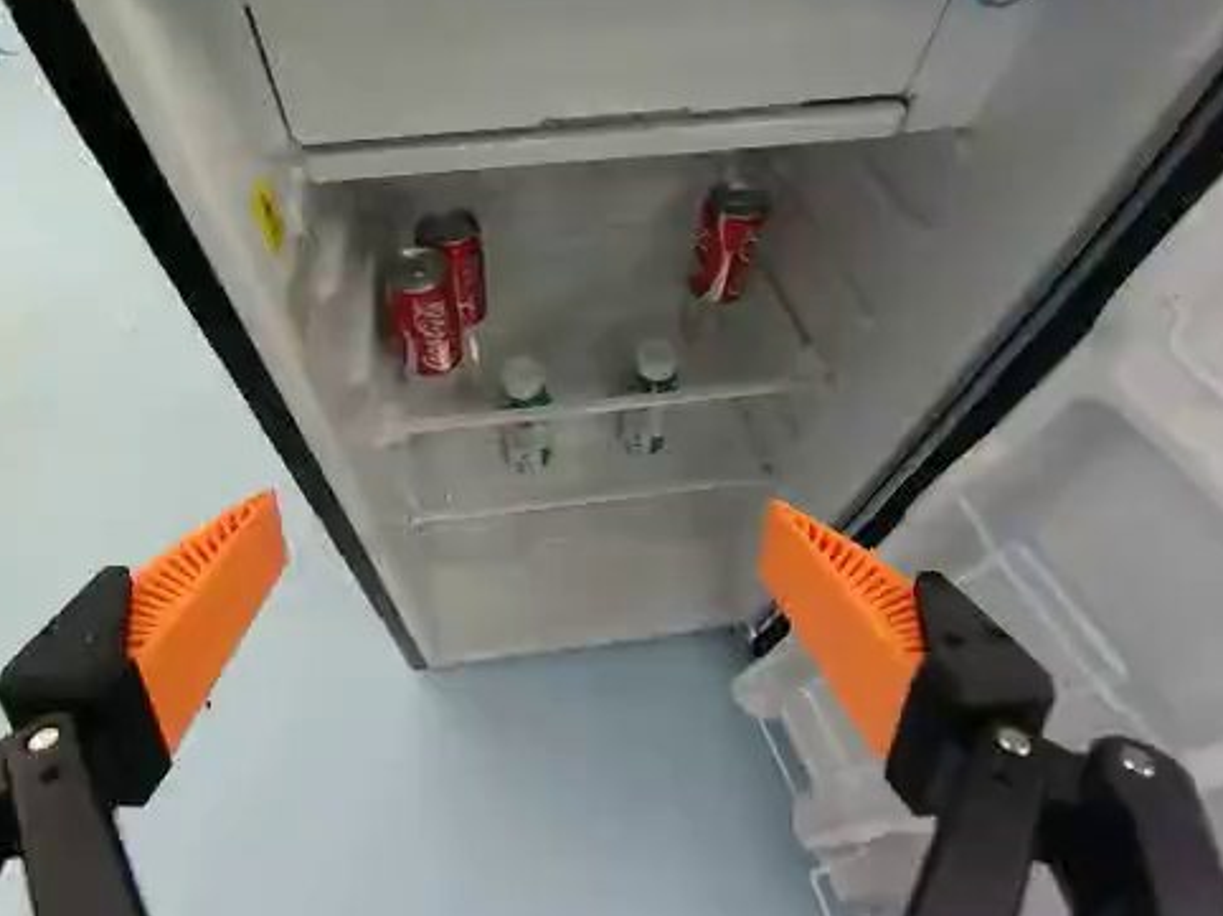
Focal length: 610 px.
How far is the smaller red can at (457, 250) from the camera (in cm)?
56.1
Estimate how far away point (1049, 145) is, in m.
0.31
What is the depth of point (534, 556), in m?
0.81
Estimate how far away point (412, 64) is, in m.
0.28
